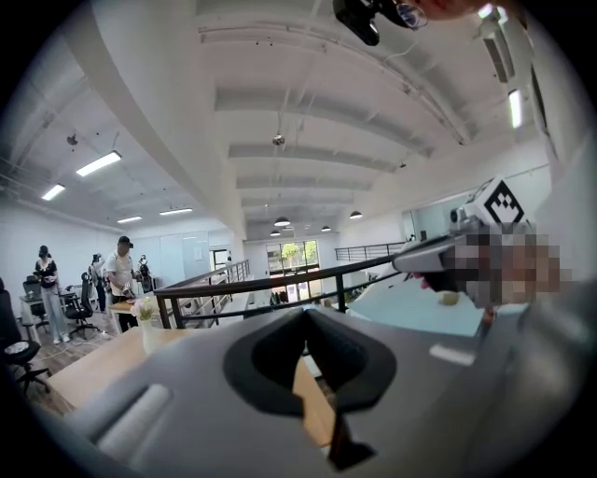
Looking at this photo, what's the depth of the surface at column 257, row 119? Measure in centimeters. Just the number.
Answer: 226
Order the surface at column 417, row 217 and the surface at column 355, row 144 by distance to the camera: which is closest?
Answer: surface at column 355, row 144
Depth reading at the surface at column 340, row 165? Measure in centimeters. Just the number.
Answer: 439
The surface at column 357, row 192 and the surface at column 257, row 119: distance? Measure in centimeters. Just the number.
Answer: 535
